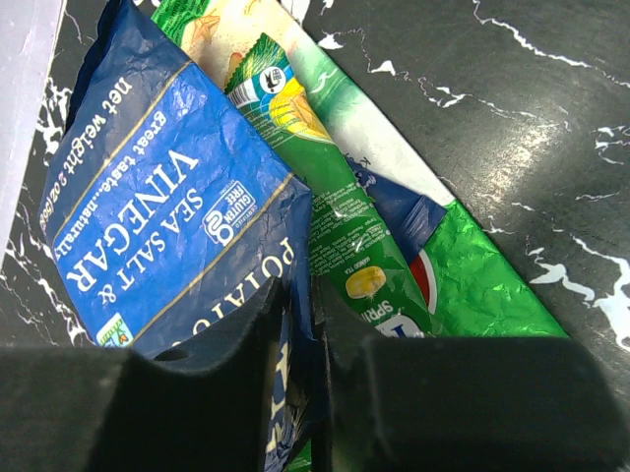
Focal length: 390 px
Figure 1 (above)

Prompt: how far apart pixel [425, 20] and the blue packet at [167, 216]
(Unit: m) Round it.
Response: 0.14 m.

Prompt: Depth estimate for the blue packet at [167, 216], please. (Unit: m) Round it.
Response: 0.17 m.

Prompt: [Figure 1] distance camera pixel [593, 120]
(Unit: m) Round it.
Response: 0.14 m.

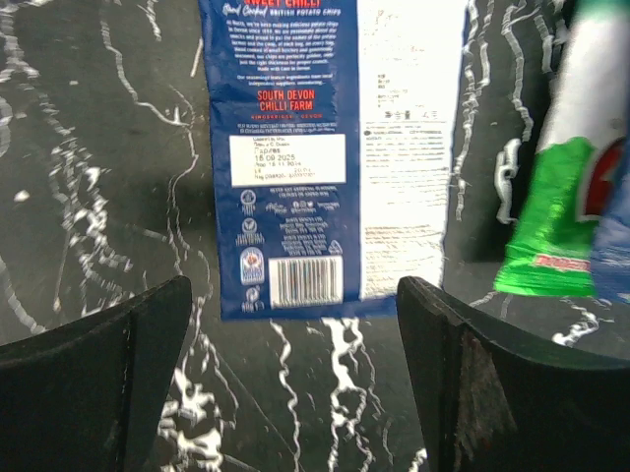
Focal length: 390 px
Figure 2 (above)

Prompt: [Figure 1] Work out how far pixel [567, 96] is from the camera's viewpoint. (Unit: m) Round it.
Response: 0.15 m.

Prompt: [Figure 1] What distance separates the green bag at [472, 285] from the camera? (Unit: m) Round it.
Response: 0.16 m.

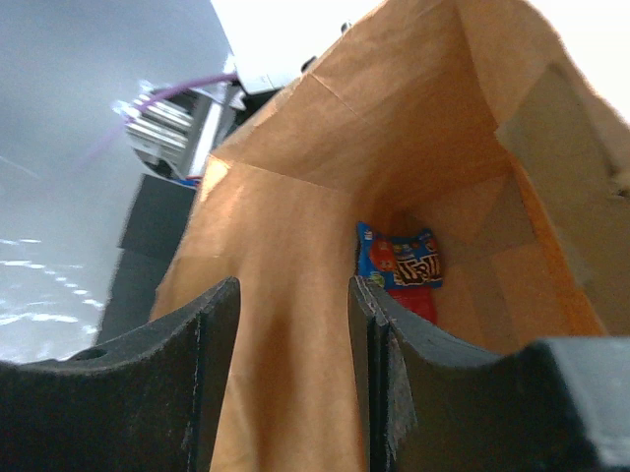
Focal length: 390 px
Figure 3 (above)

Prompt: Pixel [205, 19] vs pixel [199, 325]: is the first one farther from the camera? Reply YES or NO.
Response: YES.

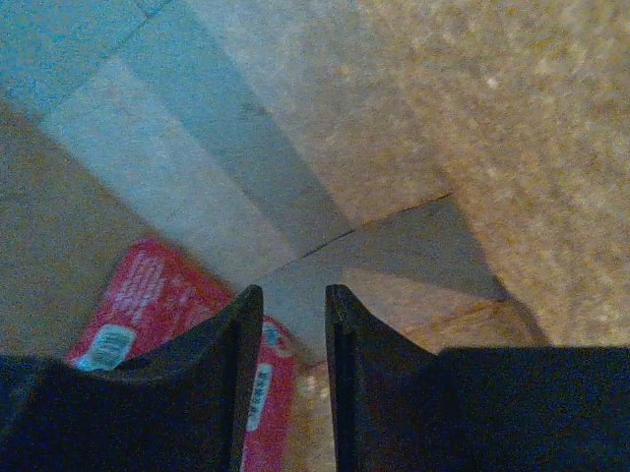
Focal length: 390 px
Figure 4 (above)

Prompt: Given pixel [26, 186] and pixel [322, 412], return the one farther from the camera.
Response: Pixel [322, 412].

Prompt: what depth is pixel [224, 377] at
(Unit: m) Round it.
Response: 0.08 m.

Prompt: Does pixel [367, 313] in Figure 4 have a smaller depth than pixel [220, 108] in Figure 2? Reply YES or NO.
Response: YES.

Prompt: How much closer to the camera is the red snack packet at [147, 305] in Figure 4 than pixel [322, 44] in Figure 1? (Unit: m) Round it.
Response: 0.03 m.

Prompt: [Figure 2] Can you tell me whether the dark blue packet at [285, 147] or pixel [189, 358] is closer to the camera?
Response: The dark blue packet at [285, 147].

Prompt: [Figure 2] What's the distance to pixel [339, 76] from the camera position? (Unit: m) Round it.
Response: 0.19 m.

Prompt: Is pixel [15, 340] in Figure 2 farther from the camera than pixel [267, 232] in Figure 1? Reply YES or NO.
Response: YES.

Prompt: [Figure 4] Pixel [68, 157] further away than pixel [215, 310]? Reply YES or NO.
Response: NO.

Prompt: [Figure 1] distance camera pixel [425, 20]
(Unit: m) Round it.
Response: 0.17 m.

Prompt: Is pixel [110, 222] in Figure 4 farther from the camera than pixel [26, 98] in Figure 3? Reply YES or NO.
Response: NO.

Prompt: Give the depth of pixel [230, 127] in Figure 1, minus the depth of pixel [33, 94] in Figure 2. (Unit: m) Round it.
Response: -0.03 m.

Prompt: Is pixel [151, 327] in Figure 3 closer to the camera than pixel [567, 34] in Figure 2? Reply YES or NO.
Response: YES.

